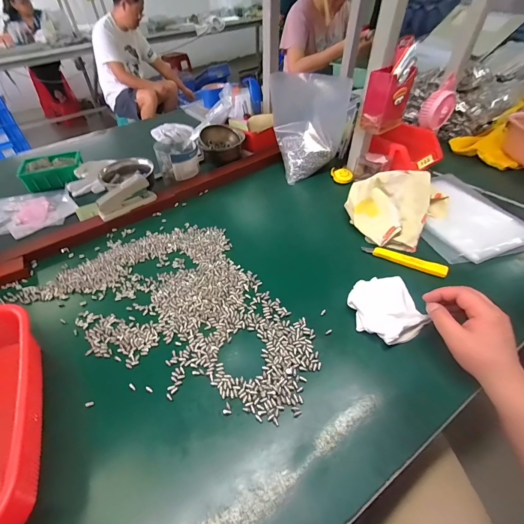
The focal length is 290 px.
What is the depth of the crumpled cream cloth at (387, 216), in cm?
54.5
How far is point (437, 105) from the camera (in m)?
0.629
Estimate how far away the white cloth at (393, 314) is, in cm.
41.6
